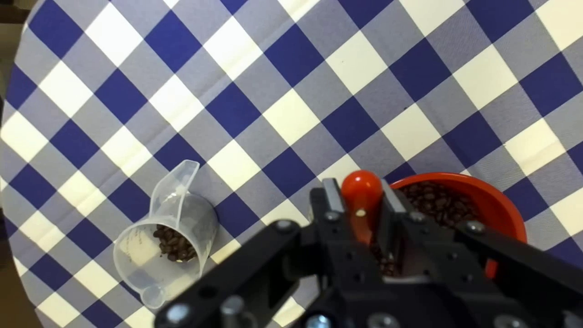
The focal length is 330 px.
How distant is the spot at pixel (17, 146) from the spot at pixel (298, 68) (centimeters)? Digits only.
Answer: 33.1
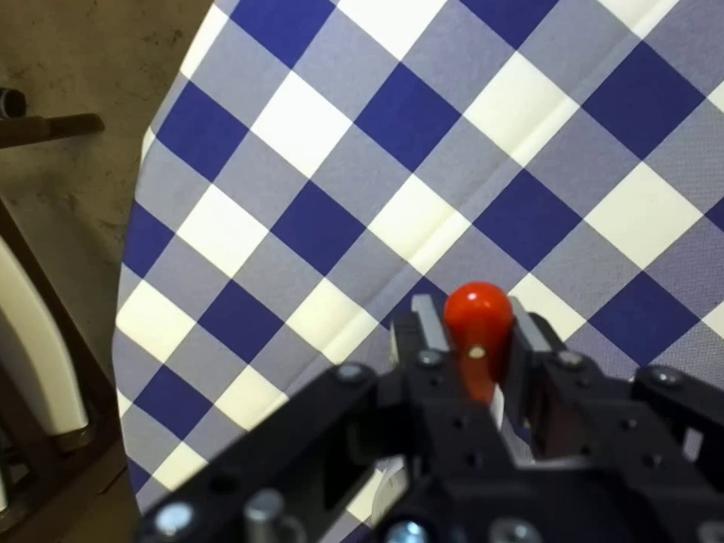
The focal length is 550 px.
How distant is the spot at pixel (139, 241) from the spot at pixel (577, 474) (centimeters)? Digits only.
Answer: 32.0
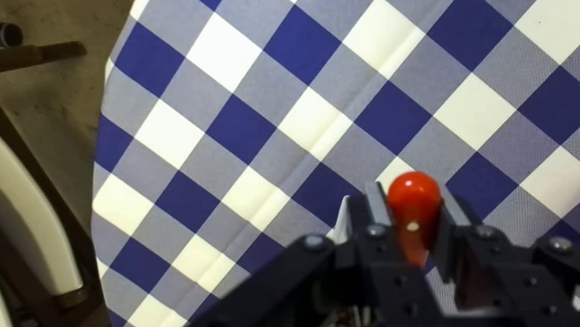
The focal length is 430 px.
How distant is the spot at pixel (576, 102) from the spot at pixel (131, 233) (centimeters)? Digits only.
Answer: 37.7
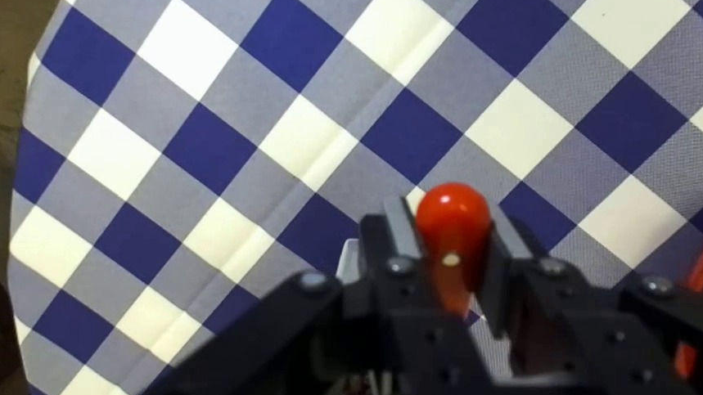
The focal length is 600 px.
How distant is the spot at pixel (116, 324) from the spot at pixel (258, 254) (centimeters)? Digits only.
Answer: 11.6
